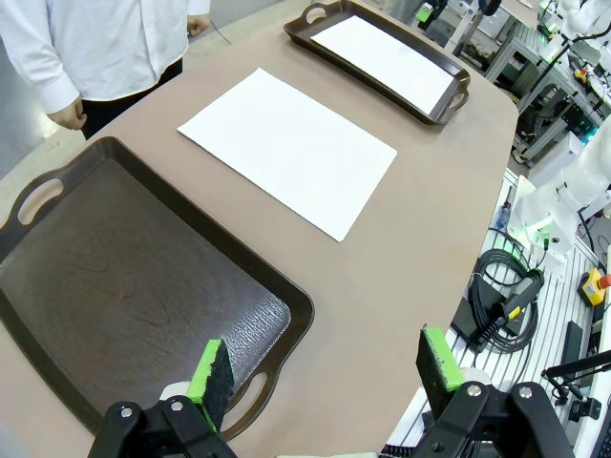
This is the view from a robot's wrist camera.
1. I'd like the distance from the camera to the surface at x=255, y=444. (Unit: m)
0.337
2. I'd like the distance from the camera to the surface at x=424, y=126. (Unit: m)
0.623
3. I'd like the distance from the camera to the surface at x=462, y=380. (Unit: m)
0.096
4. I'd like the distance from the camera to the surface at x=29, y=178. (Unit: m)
1.234
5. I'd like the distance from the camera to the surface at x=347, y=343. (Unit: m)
0.414
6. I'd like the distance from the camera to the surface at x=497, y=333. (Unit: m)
0.610
